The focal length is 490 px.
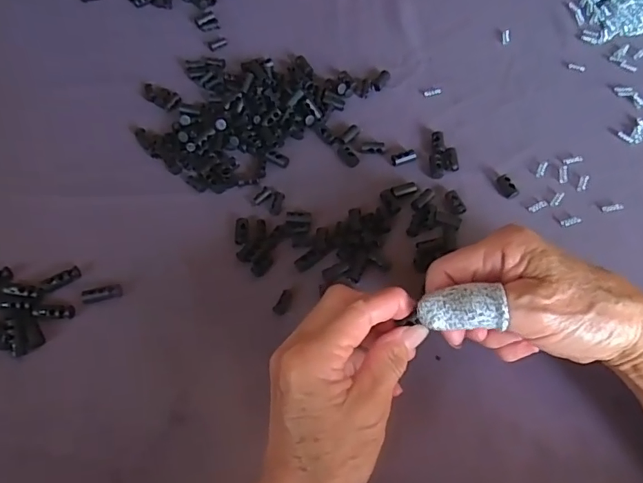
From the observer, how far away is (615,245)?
1.150 feet

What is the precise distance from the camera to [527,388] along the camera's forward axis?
0.988 feet

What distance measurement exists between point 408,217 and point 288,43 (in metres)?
0.205

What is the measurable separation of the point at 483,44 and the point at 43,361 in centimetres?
43.1

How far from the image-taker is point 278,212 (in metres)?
0.364

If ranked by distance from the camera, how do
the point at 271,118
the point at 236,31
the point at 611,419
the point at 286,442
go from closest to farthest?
the point at 286,442, the point at 611,419, the point at 271,118, the point at 236,31

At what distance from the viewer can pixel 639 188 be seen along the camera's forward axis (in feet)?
1.211

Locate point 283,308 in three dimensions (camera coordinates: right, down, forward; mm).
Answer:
(-25, 45, 330)

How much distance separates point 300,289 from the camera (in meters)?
0.335

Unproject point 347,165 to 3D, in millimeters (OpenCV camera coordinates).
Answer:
(20, -59, 381)

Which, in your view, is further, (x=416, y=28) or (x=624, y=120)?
(x=416, y=28)

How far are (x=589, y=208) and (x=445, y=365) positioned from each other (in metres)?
0.166

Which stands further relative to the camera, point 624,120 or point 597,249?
point 624,120

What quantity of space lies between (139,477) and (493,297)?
0.744 ft

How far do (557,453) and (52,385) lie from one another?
31.3 cm

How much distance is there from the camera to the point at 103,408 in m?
0.301

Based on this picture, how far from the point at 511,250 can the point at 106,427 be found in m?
0.258

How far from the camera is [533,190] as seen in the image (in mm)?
370

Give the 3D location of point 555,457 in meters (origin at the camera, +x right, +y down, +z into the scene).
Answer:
(0.139, 0.128, 0.291)

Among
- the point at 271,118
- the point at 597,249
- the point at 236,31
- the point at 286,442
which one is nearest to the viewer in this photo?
the point at 286,442

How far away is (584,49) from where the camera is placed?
43.6 centimetres

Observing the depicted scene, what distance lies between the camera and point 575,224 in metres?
0.355

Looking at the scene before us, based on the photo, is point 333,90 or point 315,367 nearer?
point 315,367
